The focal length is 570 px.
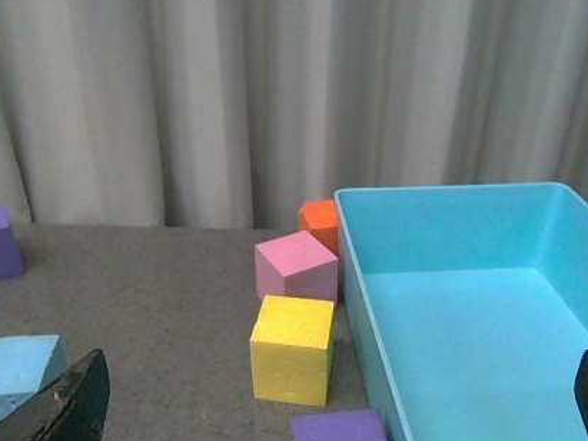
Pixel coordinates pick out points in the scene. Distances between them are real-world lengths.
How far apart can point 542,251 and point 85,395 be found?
60.8cm

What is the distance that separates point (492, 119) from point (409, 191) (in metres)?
0.18

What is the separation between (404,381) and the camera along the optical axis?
47.8cm

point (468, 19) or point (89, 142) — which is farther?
point (89, 142)

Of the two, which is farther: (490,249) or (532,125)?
(532,125)

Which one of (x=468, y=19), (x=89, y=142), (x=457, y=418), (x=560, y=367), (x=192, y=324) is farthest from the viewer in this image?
(x=89, y=142)

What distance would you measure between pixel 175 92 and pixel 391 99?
0.25 m

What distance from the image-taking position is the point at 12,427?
76 mm

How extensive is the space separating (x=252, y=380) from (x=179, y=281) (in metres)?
0.17

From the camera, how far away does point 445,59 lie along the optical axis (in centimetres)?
61.2

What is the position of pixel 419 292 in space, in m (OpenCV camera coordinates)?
(0.130, 0.075, 0.589)

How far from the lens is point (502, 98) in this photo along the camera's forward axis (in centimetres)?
67.9

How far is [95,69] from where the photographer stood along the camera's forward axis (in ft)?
1.99

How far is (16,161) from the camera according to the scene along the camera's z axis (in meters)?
0.70

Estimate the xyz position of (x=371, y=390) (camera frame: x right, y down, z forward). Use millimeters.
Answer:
(59, 130, 434)

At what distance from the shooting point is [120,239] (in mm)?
684

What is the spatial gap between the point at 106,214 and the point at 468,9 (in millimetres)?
473

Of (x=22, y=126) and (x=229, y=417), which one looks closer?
(x=229, y=417)

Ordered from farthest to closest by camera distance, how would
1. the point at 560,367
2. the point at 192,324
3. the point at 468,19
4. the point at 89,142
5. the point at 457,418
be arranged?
the point at 89,142 → the point at 468,19 → the point at 192,324 → the point at 560,367 → the point at 457,418

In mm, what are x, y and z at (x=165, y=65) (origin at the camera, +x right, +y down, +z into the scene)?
(-146, -175, 646)

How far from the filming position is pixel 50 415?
78mm

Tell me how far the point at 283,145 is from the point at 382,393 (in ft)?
1.30

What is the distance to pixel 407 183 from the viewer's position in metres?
0.71
